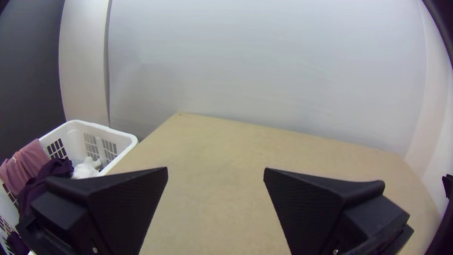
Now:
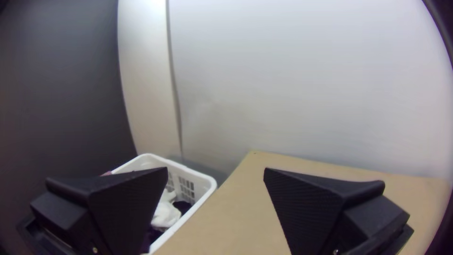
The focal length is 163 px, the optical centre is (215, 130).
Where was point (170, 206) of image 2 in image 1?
[91, 168]
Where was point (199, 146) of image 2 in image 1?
[125, 113]
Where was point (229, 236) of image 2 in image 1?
hidden
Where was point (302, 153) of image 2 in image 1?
[230, 115]
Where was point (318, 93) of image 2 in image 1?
[247, 54]
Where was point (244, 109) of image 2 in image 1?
[171, 70]
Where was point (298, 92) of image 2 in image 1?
[227, 53]
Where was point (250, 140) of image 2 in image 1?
[176, 102]
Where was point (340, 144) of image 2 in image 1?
[271, 106]
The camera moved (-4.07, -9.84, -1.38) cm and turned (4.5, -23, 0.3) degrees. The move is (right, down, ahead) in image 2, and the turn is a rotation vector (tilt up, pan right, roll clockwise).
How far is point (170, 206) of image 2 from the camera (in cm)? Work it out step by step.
In image 1: (91, 168)
Lens distortion: too large to triangulate
Estimated depth ≈ 44.5 cm
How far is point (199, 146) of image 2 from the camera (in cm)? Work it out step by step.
In image 1: (125, 113)
Lens distortion: too large to triangulate
Estimated depth ≈ 79.8 cm
